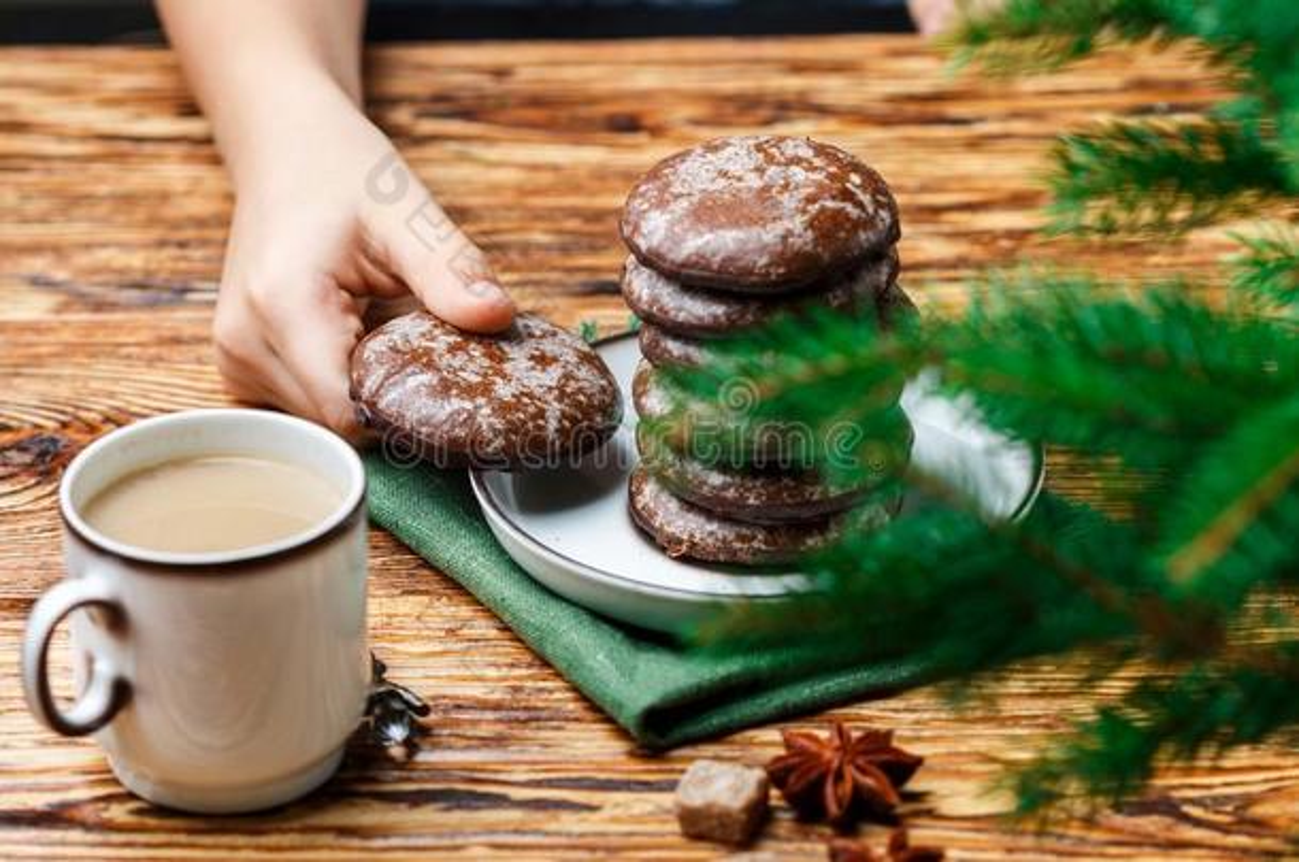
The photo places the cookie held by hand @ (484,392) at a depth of 30.2 inches.
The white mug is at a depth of 24.9 inches.
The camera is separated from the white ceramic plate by 27.9 inches.
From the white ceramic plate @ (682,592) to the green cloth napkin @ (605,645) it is 1.1 inches.
